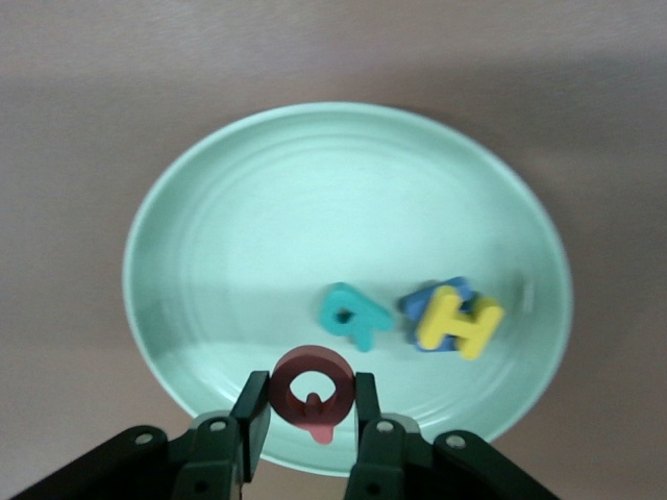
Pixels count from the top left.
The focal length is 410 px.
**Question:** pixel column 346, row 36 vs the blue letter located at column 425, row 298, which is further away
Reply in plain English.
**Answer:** I think the blue letter located at column 425, row 298.

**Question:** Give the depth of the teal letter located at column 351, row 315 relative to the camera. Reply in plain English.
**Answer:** Roughly 19.9 cm.

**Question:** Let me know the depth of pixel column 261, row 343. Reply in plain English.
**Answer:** Looks like 22.1 cm.

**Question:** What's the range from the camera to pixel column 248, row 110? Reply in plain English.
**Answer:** Approximately 17.3 cm.

